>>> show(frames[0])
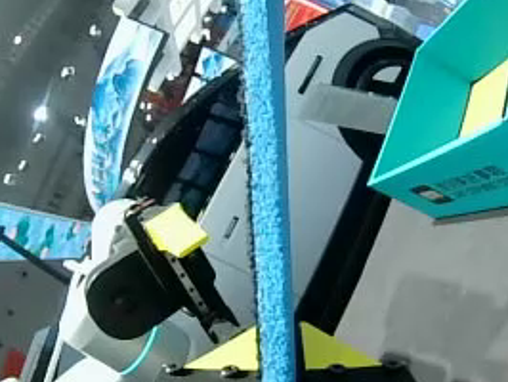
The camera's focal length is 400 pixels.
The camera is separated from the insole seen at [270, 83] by 0.07 metres.
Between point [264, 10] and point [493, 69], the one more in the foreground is point [264, 10].
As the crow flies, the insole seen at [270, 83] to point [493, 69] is 0.73 metres.
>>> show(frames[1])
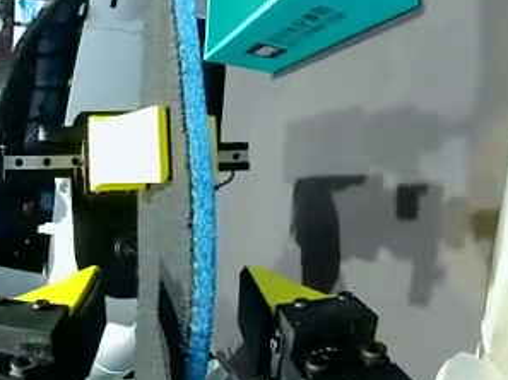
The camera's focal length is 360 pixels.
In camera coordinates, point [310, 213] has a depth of 0.54 metres.
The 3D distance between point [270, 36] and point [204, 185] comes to 0.46 metres.
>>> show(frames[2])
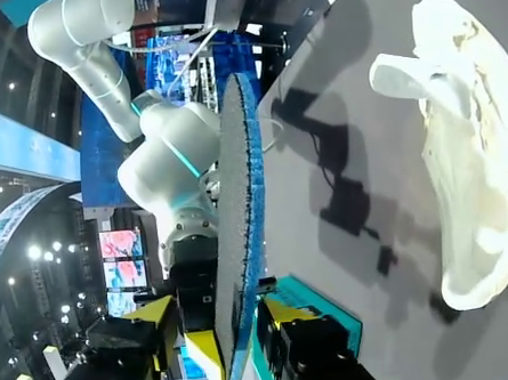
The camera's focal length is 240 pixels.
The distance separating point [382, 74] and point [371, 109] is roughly 0.25 metres.
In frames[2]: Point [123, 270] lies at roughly 5.37 metres from the camera.
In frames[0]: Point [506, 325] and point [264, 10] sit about 0.44 metres from each other.
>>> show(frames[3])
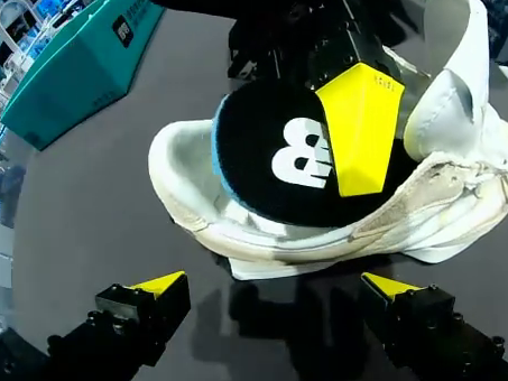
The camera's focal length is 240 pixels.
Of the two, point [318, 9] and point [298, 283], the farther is point [298, 283].
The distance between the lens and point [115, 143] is 0.28 metres.
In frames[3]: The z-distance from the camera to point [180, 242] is 0.20 metres.
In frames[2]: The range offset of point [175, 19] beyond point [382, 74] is 3.50 metres.
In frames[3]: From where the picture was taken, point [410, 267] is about 0.15 metres away.
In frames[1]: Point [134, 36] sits 2.29 metres from the camera.
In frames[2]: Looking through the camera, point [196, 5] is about 3.37 metres away.
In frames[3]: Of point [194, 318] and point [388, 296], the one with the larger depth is point [194, 318].
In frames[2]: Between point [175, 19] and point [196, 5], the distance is 0.55 metres.
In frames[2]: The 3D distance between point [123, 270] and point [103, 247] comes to 0.84 metres.
